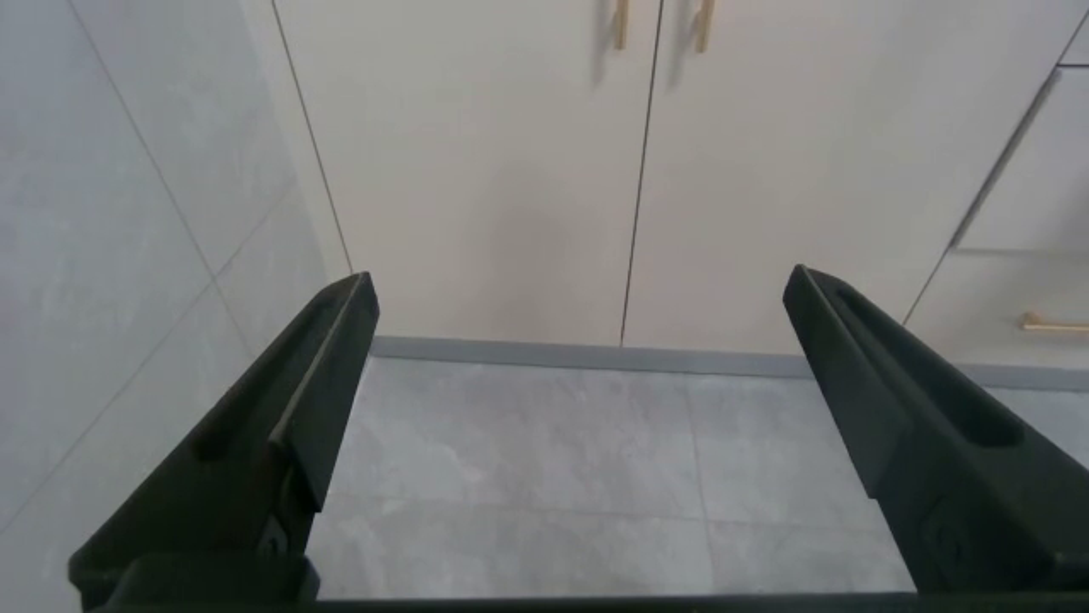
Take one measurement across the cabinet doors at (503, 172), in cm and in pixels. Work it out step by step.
Physical size ~ 40.6 cm
Endpoints: (325, 172), (638, 172)
Size in pixels = 638 - 325 = 313 px
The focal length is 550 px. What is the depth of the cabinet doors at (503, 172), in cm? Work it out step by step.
Depth = focal length * physical size / size in pixels = 550 * 40.6 / 313 = 71.3 cm
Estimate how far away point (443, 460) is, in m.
0.906
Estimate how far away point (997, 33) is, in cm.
56.6
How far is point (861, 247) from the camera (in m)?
0.759
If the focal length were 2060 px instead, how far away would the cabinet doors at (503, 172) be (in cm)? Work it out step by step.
Depth = focal length * physical size / size in pixels = 2060 * 40.6 / 313 = 267.2 cm
